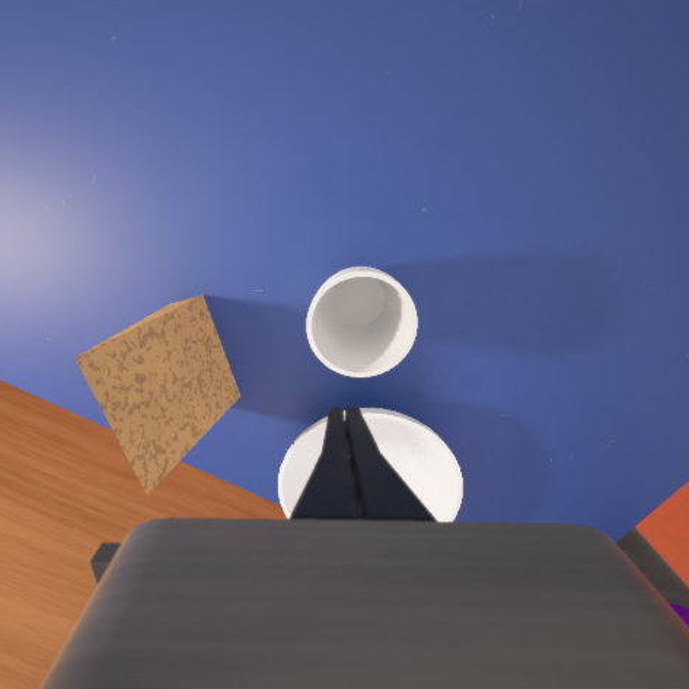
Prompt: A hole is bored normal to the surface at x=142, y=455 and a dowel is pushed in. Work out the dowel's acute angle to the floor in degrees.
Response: Around 14 deg.

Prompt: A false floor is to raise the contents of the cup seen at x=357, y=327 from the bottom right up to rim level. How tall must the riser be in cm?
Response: Around 6.0cm.

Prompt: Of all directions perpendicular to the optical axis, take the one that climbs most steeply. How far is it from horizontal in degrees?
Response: Around 20 deg.

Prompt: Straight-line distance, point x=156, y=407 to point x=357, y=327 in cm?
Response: Around 13.7cm.

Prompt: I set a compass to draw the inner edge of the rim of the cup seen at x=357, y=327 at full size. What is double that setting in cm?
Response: Around 5.2cm.

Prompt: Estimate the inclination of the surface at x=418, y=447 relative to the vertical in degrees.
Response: Around 55 deg.

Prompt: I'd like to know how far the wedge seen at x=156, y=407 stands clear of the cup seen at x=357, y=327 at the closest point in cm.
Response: Around 8.4cm.

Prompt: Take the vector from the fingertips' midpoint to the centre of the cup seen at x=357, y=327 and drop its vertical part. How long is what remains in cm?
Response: Around 1.9cm.

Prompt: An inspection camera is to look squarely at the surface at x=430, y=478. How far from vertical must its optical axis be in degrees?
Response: Around 42 deg.

